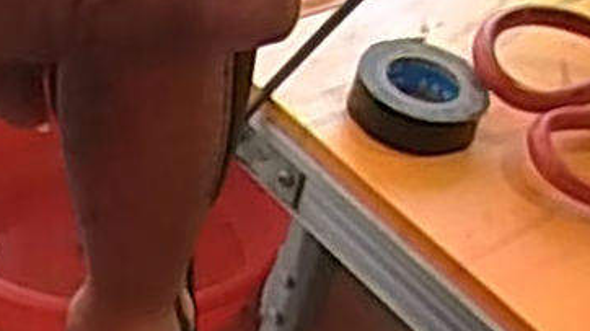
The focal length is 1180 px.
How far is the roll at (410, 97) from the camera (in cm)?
48.1
